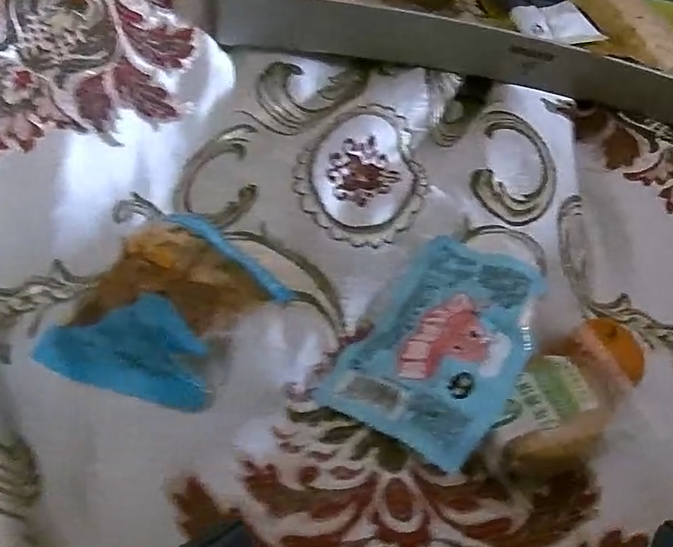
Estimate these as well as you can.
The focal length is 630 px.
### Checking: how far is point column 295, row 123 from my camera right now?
roughly 31.7cm

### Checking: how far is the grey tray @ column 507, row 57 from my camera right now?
roughly 31.1cm

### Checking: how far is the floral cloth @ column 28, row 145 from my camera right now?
roughly 25.2cm

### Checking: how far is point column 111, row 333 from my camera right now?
roughly 21.6cm

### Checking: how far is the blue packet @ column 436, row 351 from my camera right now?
roughly 23.0cm

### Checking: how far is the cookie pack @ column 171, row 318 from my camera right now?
roughly 22.0cm

